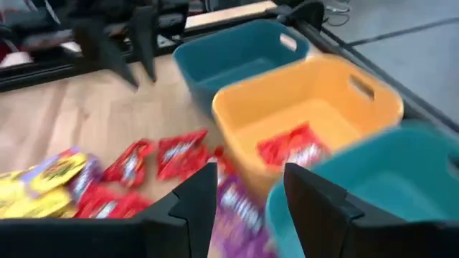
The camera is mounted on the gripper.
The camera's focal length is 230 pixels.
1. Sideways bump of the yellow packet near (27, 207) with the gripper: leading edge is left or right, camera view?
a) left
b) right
a
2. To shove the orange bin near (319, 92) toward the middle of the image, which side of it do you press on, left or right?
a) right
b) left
a
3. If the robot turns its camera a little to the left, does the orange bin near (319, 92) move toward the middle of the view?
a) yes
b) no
b
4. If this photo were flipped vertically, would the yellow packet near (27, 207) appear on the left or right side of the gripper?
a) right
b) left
b
